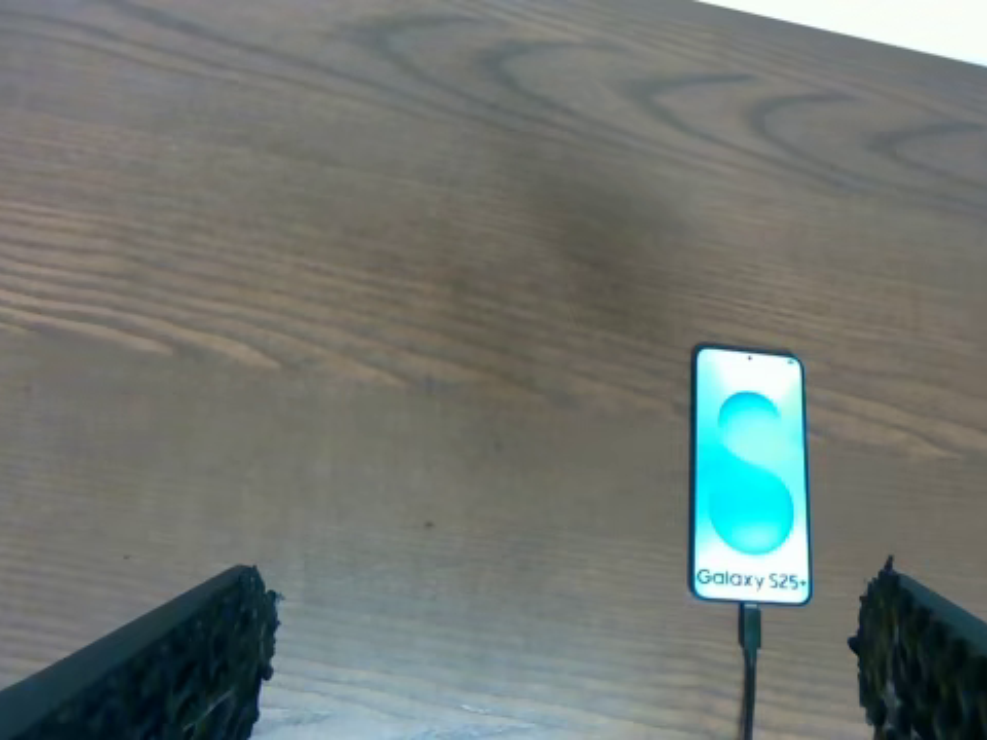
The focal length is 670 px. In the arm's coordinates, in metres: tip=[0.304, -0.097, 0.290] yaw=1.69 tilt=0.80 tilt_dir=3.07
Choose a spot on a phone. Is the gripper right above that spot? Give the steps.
Phone: pixel (753, 566)
Going straight down, the gripper lands at: (465, 600)
Offset right in the picture: about 0.169 m
Offset up in the picture: about 0.020 m
Picture right, in the arm's axes = (cos(yaw), sin(yaw)) = (cos(1.69), sin(1.69)) = (-0.119, 0.993)
Picture up, in the arm's axes = (-sin(yaw), cos(yaw)) = (-0.993, -0.119)
Move = offset right * picture right + offset up * picture up = 0.169 * (-0.119, 0.993) + 0.020 * (-0.993, -0.119) = (-0.040, 0.165) m
Goal = tip + move = (0.304, -0.097) + (-0.040, 0.165) = (0.264, 0.068) m
Length of the move = sqrt((-0.040)^2 + 0.165^2) = 0.170 m
Lined up (within 0.02 m)? 0.170 >= 0.02, so no
